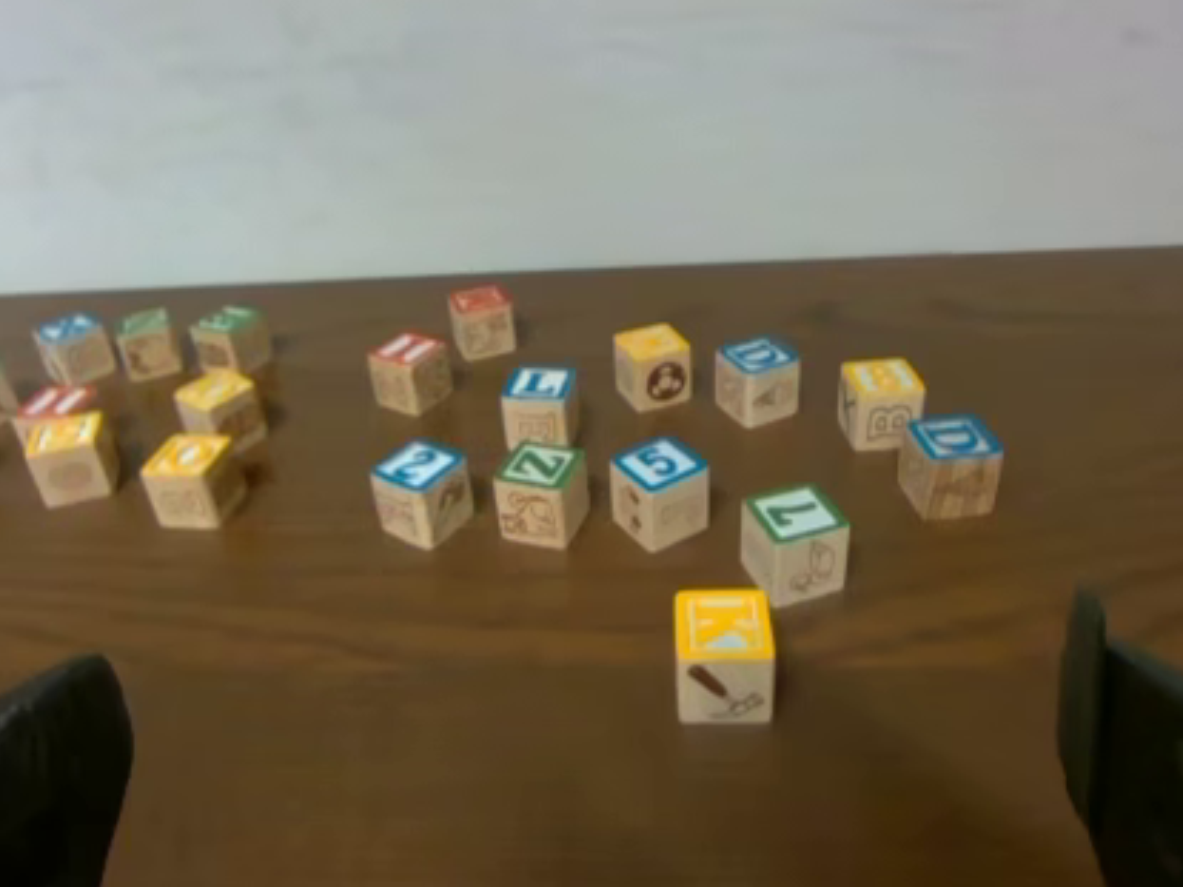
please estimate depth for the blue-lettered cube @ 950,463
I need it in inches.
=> 14.3
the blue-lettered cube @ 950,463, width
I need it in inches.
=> 1.6
